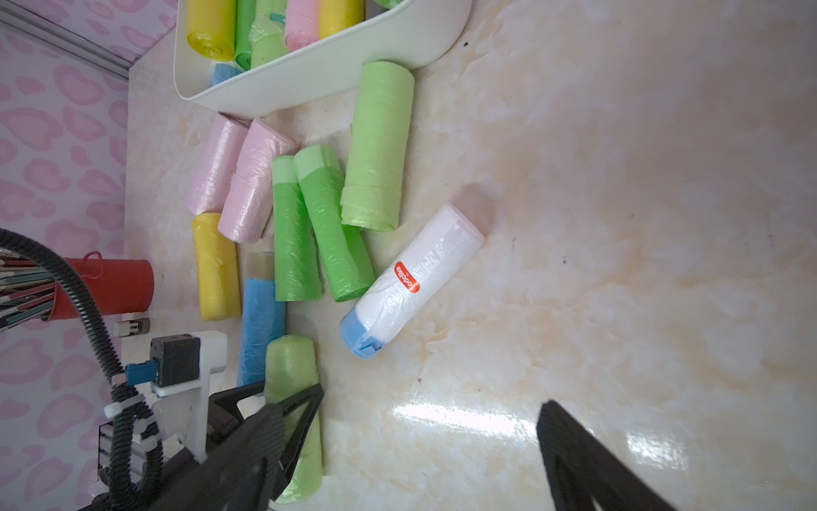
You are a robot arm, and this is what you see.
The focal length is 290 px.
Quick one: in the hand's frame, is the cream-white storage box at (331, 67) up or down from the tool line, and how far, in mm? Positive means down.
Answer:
-116
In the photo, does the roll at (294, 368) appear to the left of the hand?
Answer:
yes
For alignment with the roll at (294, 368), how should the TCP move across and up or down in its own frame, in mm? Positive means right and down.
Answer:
(-113, 135)
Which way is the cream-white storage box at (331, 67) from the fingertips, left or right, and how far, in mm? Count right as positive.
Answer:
-71
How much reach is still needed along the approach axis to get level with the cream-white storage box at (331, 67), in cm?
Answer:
24.9
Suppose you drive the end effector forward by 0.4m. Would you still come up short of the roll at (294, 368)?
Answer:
no
